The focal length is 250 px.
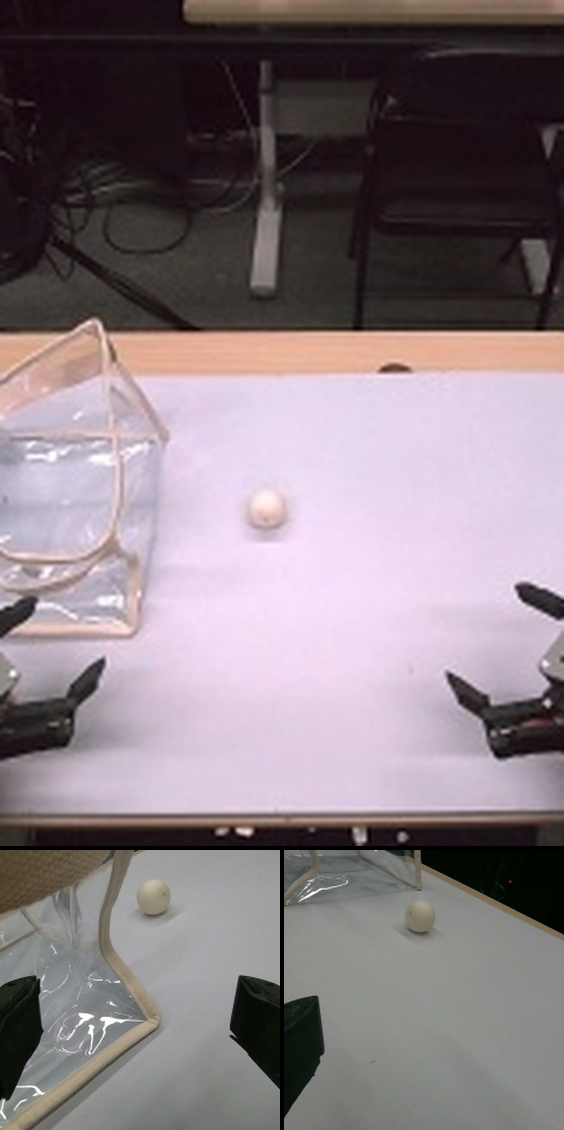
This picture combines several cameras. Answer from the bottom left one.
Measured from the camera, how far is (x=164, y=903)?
0.30 metres

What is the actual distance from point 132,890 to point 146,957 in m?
0.18

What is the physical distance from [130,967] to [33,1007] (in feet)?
0.54

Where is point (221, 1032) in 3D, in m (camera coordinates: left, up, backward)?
(-0.055, -0.029, -0.179)

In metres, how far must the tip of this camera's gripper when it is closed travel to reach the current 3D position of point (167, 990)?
0.11

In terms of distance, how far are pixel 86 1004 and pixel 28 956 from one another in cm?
12.6

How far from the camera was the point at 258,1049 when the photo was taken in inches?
3.52

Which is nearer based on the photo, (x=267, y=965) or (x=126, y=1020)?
(x=126, y=1020)

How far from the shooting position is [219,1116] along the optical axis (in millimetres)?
139

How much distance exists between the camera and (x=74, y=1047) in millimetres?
186

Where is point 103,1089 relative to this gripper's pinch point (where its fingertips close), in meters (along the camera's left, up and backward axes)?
(0.024, -0.061, -0.047)

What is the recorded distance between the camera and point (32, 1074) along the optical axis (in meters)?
0.17

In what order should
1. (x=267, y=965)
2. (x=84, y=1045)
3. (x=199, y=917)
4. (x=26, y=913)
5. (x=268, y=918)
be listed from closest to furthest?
(x=84, y=1045), (x=267, y=965), (x=268, y=918), (x=199, y=917), (x=26, y=913)

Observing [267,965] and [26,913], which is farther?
[26,913]

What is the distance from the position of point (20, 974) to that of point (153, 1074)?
0.19 m

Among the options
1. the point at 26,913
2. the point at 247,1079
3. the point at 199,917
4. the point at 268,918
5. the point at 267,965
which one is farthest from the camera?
the point at 26,913

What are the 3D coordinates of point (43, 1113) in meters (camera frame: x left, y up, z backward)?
(0.057, -0.073, -0.145)

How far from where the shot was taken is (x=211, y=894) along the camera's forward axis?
1.094 feet

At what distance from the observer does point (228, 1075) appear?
0.511 feet

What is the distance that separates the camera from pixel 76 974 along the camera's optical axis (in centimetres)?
25.2

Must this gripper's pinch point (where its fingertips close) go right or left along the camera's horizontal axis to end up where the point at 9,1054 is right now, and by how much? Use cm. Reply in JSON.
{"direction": "left", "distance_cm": 4.0}

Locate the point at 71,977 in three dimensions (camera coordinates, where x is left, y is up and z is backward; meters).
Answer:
(0.069, 0.012, -0.250)

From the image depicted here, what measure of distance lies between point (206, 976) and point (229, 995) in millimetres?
28

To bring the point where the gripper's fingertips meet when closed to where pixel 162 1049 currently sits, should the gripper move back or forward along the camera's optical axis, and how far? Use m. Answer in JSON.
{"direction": "forward", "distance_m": 0.063}

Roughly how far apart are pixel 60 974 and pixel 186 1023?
0.14 m

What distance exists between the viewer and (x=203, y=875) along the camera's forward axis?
0.39m

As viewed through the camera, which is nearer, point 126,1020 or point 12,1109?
point 12,1109
